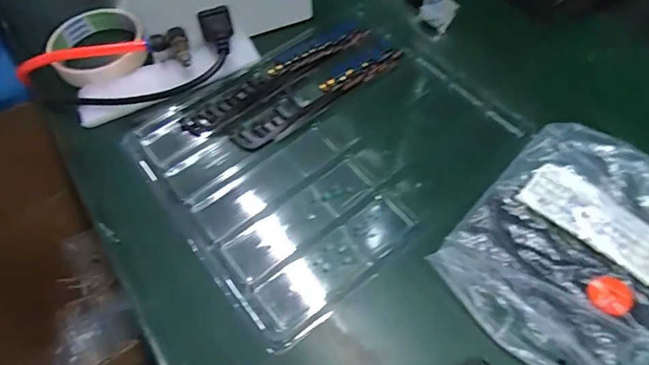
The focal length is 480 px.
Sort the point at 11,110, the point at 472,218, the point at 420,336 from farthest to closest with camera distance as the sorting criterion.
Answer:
the point at 11,110 > the point at 472,218 > the point at 420,336

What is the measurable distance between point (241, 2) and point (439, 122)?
20.9 cm

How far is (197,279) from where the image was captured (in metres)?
0.333

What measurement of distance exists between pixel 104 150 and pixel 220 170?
9.7cm

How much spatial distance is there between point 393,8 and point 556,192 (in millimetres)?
243

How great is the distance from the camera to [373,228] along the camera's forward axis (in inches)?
13.98

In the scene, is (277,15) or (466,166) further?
(277,15)

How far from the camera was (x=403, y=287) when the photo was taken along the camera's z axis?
334 mm

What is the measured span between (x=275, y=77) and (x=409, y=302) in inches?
8.99

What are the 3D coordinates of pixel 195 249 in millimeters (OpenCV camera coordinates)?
(-90, 46, 337)

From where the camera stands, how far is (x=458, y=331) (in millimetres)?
316

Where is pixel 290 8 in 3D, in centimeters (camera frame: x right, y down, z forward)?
(-3.2, -16.7, 45.2)

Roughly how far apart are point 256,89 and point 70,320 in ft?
2.103

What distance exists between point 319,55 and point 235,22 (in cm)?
8.6

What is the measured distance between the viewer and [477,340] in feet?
1.019

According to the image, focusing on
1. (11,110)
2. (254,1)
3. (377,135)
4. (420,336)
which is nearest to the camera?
(420,336)

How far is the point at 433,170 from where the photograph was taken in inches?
14.63

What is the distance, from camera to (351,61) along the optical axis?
1.434 feet

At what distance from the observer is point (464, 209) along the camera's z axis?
0.356 m

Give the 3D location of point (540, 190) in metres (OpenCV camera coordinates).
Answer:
(0.157, 0.005, 0.346)

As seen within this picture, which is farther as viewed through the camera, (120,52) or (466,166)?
(120,52)

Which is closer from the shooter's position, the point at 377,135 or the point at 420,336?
the point at 420,336

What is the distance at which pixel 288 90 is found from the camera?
421 mm
